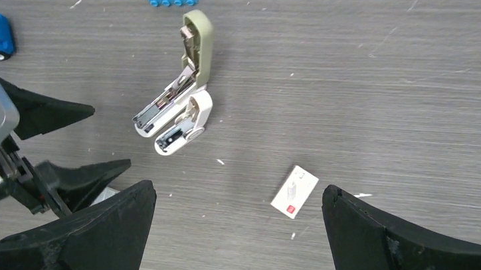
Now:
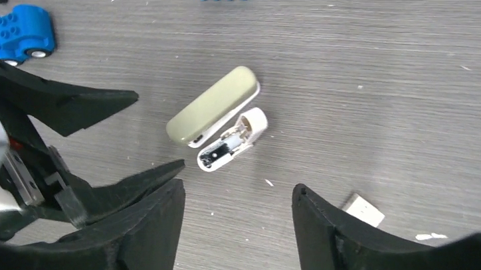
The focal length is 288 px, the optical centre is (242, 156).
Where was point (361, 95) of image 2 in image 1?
[293, 81]
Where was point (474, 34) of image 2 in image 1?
[375, 29]
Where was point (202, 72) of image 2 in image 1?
[157, 68]
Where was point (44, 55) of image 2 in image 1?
[3, 58]
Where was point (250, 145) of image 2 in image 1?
[200, 128]
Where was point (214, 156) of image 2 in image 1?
[170, 140]
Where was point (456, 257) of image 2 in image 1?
on the gripper
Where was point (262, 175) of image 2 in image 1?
[214, 155]
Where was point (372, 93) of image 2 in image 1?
[302, 79]
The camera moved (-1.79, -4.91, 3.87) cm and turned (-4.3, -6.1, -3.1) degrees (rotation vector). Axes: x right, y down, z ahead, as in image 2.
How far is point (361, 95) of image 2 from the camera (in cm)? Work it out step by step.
In image 1: (293, 81)
Lens distortion: small
With the camera's turn undone = (293, 81) rotated by (4.3, 6.1, 3.1) degrees = (332, 59)
Shift in y = 59 − 95 = -36 px
Pixels from centre = 59 − 156 = -97 px
Depth = (focal length × move down − pixels from centre × move ahead) ÷ shift = (288 × (-4.91) − (-97) × 3.87) ÷ (-36) = (-1414.08 − (-375.39)) ÷ (-36) = -1038.69 ÷ (-36) = 28.9 cm
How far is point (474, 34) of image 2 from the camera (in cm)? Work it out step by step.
In image 1: (375, 29)
Lens distortion: small
With the camera's turn undone = (375, 29) rotated by (4.3, 6.1, 3.1) degrees = (428, 3)
Shift in x = 428 − 474 = -46 px
Pixels from centre = 428 − 242 = 186 px
Depth = (focal length × move right − pixels from centre × move ahead) ÷ shift = (288 × (-1.79) − 186 × 3.87) ÷ (-46) = (-515.52 − 719.82) ÷ (-46) = -1235.34 ÷ (-46) = 26.9 cm
